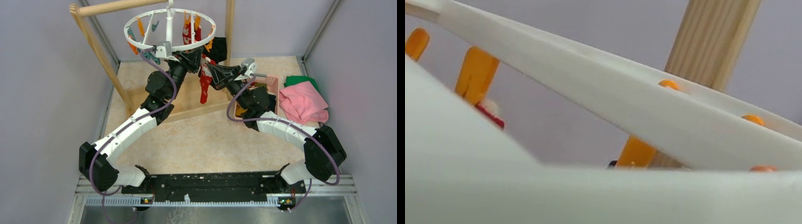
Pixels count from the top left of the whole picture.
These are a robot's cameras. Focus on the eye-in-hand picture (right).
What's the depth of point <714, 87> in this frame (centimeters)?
I'd say 32 cm.
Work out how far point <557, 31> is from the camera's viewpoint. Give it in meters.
It's 0.57 m away.
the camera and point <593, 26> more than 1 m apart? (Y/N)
N
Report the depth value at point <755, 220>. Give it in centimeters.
Close to 7 cm.
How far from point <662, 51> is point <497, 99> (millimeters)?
About 214 mm, straight-line.
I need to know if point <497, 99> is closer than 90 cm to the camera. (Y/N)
Y
